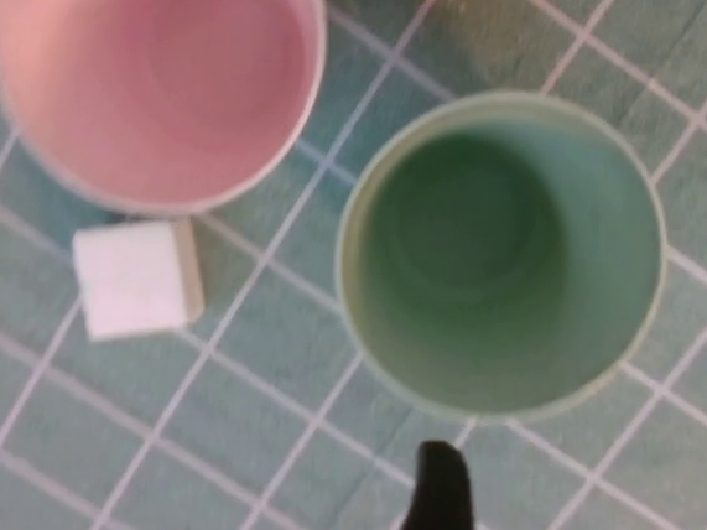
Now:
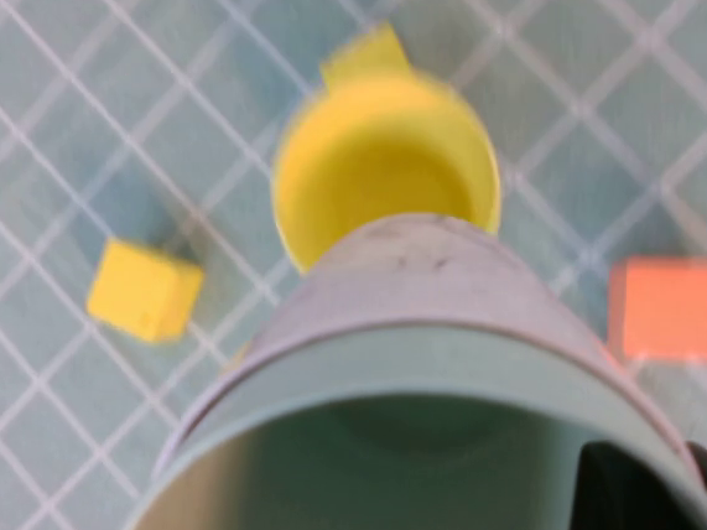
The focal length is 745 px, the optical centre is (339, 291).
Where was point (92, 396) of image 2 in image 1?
out of view
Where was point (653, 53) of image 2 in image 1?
out of view
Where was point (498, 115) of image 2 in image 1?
out of view
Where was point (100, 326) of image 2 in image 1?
out of view
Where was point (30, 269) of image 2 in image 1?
out of view
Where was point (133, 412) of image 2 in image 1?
out of view
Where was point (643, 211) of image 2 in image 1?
out of view
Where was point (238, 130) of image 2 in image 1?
out of view
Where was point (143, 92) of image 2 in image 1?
out of view
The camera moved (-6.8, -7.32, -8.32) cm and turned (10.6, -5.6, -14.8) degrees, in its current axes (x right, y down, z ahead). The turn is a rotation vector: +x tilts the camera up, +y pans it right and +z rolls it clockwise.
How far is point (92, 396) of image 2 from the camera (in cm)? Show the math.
In image 1: out of view, so can't triangulate
Depth ≈ 38.9 cm
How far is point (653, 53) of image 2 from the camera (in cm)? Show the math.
In image 1: out of view, so can't triangulate
Depth ≈ 33.8 cm
